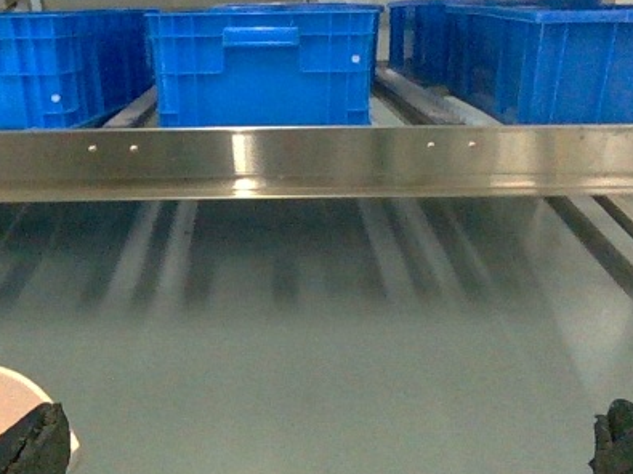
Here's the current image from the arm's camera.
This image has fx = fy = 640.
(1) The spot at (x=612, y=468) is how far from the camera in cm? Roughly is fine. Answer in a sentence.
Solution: The range from the camera to the spot at (x=612, y=468) is 9 cm.
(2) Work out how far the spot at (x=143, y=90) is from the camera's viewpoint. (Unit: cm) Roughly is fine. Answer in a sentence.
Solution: Measured from the camera, the spot at (x=143, y=90) is 128 cm away.
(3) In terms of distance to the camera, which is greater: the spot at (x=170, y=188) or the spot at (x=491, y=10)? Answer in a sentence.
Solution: Ranking the spot at (x=170, y=188) and the spot at (x=491, y=10) by depth, the farther comes out as the spot at (x=491, y=10).
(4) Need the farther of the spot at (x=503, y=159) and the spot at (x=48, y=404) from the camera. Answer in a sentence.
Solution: Given the spot at (x=503, y=159) and the spot at (x=48, y=404), the farther one from the lens is the spot at (x=503, y=159).
